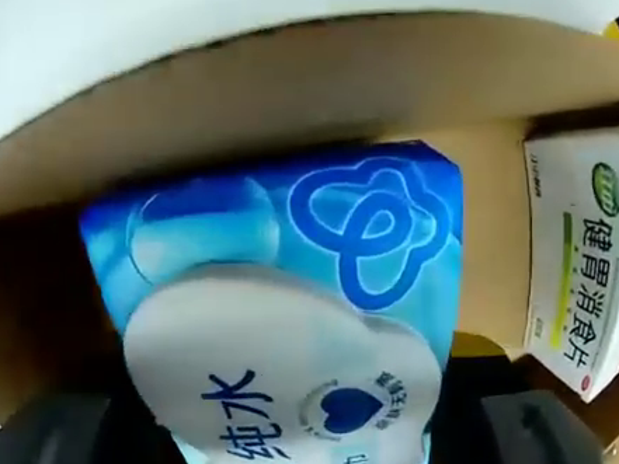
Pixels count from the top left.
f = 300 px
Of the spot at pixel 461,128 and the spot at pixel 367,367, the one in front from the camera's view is the spot at pixel 367,367.
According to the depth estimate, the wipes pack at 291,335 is 5.6 centimetres from the camera.
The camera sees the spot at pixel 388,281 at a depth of 6.4 centimetres.
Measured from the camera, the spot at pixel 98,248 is 6.2 centimetres away.
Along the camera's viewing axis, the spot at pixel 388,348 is 6.0 centimetres out.
